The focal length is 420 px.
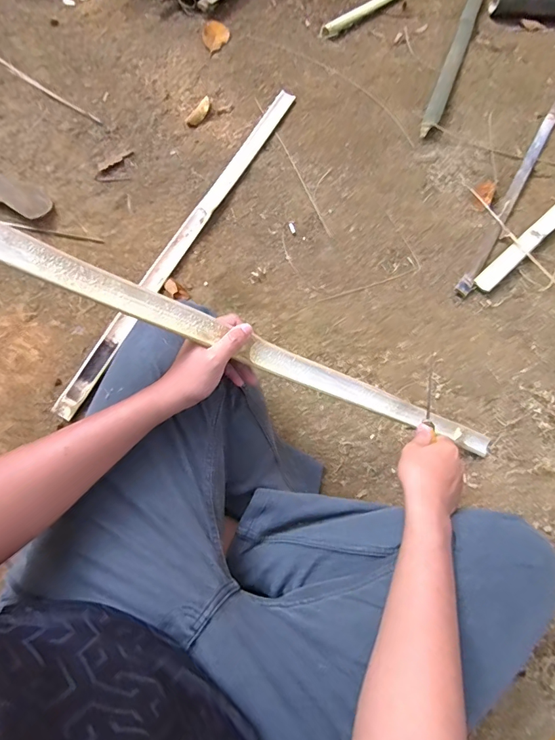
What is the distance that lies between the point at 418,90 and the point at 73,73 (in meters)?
0.877

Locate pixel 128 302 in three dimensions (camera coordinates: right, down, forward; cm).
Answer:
(-15.6, -7.1, 44.3)

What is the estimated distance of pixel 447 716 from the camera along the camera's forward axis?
1.041ft

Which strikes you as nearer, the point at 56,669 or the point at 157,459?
the point at 56,669

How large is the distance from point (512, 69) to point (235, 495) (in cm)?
127.3

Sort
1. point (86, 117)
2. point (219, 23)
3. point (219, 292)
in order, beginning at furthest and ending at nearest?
point (219, 23), point (86, 117), point (219, 292)

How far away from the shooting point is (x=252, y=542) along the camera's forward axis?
583mm

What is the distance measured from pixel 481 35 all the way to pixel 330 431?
118.8cm

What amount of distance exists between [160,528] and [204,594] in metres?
0.084

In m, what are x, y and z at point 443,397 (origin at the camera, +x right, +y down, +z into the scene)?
(0.304, 0.050, 0.770)

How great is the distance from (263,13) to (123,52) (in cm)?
40.2

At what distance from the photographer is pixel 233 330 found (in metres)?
0.490

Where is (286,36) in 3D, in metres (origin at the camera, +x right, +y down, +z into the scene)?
(0.024, -0.903, 1.125)

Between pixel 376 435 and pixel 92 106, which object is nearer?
pixel 376 435

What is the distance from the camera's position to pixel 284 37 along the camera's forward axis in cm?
112.4

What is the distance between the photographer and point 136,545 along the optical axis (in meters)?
0.455

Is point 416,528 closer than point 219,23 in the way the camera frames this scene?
Yes

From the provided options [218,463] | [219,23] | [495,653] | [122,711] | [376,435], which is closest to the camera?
[122,711]

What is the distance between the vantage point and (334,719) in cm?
40.0

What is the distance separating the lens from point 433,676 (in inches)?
13.23

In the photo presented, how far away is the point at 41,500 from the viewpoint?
413mm

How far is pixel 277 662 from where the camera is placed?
42.7 centimetres

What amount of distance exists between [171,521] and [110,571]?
75mm
